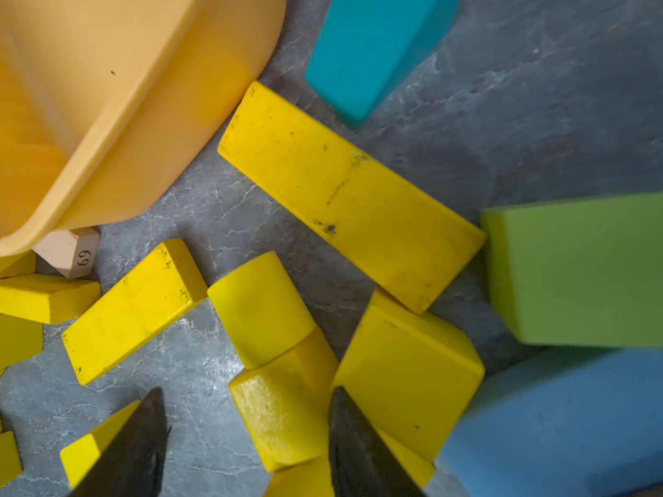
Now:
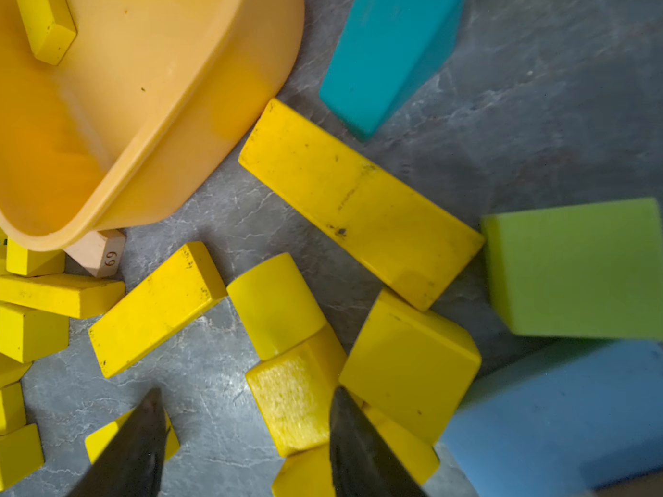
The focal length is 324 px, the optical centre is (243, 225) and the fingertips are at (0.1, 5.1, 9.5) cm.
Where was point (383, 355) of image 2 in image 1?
[378, 364]
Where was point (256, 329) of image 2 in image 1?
[239, 334]
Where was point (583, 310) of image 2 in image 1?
[598, 317]
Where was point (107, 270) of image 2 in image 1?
[80, 270]
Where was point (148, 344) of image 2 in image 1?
[126, 349]
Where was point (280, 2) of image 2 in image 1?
out of view
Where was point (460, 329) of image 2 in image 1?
[459, 331]
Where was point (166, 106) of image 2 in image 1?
[127, 91]
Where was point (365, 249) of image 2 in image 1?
[357, 248]
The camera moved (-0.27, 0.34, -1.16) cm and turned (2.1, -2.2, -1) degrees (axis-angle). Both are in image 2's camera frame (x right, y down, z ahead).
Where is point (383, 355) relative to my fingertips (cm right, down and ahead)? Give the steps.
Match in image 1: (378, 364)
Lens distortion: small
With the camera's turn undone = (378, 364) rotated by (-2.1, 2.2, 1) degrees = (393, 383)
Shift in y = 383 - 355 = 28 px
Pixels from centre = 383 - 225 = 158 px
Depth = (focal length · move down - pixels from centre · move ahead) / shift = (324 · 0.34 - 158 · (-1.16)) / 28 = (110.16 - (-183.28)) / 28 = 293.44 / 28 = 10.5 cm
Right of the camera ≈ 4.5 cm
Down from the camera ≈ 4.0 cm
From the fingertips = (right, down, depth) - fingertips = (4.5, 4.0, 10.5) - (0.1, 5.1, 9.5) = (4.4, -1.1, 1.0) cm
Between the fingers? maybe
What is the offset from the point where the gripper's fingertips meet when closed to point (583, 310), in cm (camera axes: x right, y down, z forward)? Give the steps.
Match in image 1: (598, 317)
Lens distortion: small
With the camera's turn undone = (598, 317) rotated by (-2.1, 2.2, 1) degrees = (629, 341)
Shift in x = 629 - 583 = 46 px
Pixels from centre = 629 - 243 = 386 px
Depth = (focal length · move right - pixels from centre · move ahead) / shift = (324 · (-0.27) - 386 · (-1.16)) / 46 = (-87.48 - (-447.76)) / 46 = 360.28 / 46 = 7.8 cm
Right of the camera ≈ 8.2 cm
Down from the camera ≈ 1.9 cm
From the fingertips = (right, down, depth) - fingertips = (8.2, 1.9, 7.8) - (0.1, 5.1, 9.5) = (8.1, -3.2, -1.7) cm
Between the fingers? no
